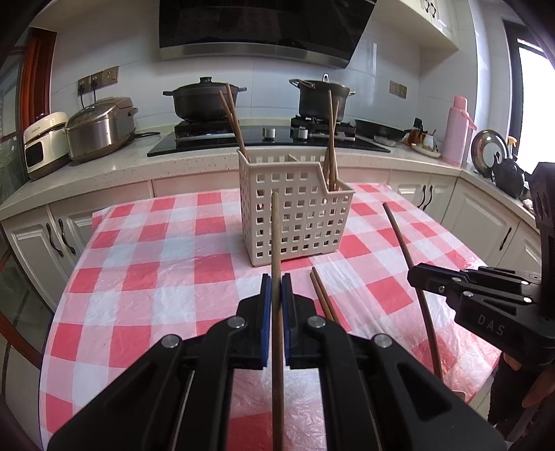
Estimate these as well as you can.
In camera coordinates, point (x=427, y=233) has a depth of 40.1 centimeters.
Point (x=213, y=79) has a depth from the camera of 80.1 centimeters.
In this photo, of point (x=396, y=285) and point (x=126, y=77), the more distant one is point (x=126, y=77).
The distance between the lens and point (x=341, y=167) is 57.8 centimeters.
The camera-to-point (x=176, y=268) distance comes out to 28.5 centimeters.
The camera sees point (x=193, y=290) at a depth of 25.3 centimeters.
